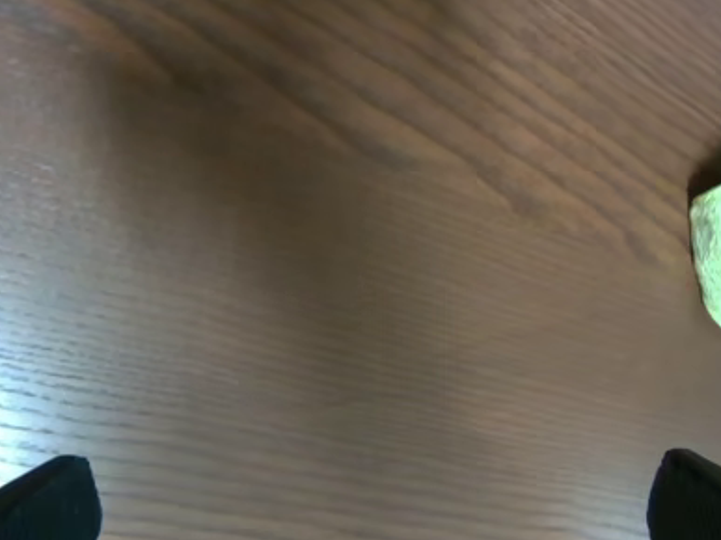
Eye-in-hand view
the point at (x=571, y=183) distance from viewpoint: 30.0 centimetres
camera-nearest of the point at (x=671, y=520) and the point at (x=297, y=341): The point at (x=671, y=520)
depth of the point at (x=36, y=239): 20.5 centimetres
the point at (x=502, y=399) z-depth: 30.3 centimetres
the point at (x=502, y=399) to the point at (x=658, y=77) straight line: 18.7 centimetres
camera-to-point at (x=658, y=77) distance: 31.5 centimetres
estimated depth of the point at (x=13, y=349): 20.8 centimetres
